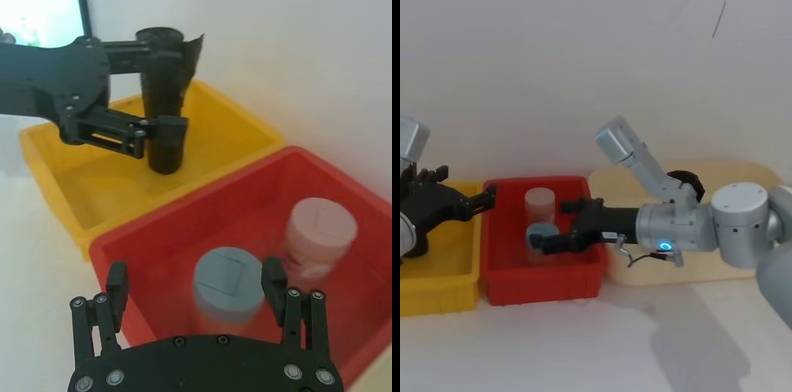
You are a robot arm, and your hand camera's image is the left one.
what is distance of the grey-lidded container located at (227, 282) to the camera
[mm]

around 216 mm

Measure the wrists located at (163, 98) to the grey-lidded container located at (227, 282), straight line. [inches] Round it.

around 8 in

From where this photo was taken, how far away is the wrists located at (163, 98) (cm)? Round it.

around 33 cm

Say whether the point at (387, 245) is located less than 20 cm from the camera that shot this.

no

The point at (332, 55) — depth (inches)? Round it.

around 13 in

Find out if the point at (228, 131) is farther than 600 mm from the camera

no

